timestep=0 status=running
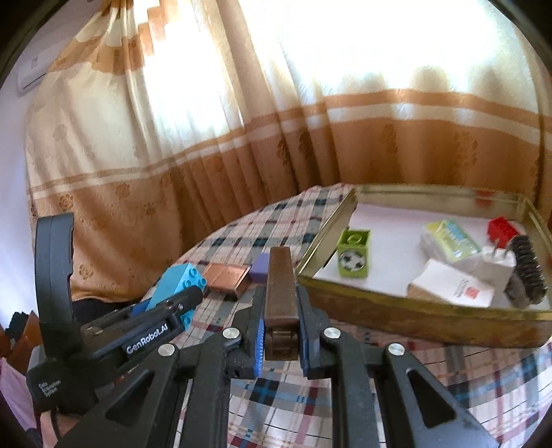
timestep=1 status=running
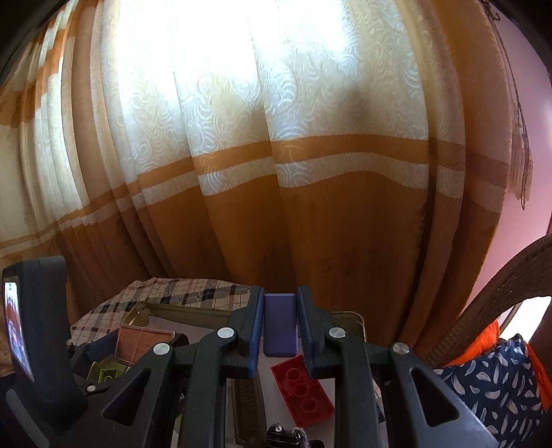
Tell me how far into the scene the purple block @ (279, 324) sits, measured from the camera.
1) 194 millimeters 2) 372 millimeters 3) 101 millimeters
3)
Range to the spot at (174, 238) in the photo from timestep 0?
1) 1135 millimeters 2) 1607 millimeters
1)
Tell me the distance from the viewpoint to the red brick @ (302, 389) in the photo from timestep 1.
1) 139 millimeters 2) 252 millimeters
1)
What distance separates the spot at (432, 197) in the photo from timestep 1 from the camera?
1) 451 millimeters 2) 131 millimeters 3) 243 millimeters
3)
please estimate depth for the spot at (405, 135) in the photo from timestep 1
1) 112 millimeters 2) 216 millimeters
2)
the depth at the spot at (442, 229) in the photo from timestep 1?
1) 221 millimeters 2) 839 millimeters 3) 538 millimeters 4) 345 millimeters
1)
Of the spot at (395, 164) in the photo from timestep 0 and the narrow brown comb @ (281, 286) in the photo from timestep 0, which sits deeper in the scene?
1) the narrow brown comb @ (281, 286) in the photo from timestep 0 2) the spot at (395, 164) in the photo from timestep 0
2)
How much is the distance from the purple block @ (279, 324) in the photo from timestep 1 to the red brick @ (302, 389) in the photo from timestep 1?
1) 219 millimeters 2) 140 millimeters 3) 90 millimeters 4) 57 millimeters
3)
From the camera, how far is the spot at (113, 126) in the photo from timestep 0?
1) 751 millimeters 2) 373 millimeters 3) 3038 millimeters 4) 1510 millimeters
1)
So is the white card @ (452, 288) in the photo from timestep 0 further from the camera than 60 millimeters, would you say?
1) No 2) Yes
2)
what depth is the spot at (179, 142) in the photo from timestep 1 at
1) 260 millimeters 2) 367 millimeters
2)
